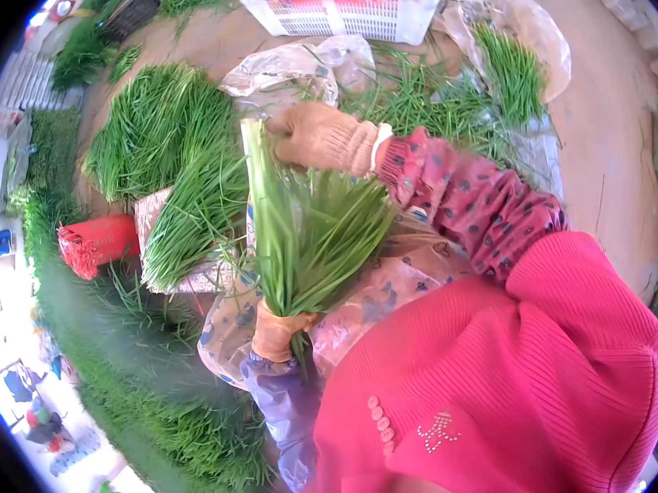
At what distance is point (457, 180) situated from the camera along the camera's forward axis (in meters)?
0.216

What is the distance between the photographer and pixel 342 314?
0.317 m

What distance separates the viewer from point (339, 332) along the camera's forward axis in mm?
306

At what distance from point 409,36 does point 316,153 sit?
752 millimetres

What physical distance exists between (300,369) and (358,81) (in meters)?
0.860

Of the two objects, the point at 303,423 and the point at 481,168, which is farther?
the point at 303,423

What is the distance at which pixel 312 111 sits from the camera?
0.786 feet

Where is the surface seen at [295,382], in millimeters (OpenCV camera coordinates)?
(-51, 200, 331)

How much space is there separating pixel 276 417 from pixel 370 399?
195mm

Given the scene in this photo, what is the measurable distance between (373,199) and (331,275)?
116 mm

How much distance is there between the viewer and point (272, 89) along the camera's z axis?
80.0 cm

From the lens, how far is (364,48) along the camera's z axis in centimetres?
63.3

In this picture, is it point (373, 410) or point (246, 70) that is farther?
point (246, 70)

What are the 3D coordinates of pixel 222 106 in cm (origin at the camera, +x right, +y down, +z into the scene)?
(-41.7, -52.7, 79.5)

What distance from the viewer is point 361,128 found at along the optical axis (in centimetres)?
22.4

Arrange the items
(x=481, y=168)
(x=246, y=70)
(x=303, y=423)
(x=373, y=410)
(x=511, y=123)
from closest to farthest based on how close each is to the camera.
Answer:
(x=373, y=410) < (x=481, y=168) < (x=303, y=423) < (x=511, y=123) < (x=246, y=70)

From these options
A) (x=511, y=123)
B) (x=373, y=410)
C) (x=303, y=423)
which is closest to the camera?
(x=373, y=410)

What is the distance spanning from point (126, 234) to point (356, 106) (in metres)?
1.115

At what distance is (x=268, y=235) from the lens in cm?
27.5

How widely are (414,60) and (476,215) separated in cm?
77.6

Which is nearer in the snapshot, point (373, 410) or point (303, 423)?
point (373, 410)

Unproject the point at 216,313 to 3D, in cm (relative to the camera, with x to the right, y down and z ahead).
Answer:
(-25.5, 15.0, 51.8)

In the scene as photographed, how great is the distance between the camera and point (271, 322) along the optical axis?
338 millimetres
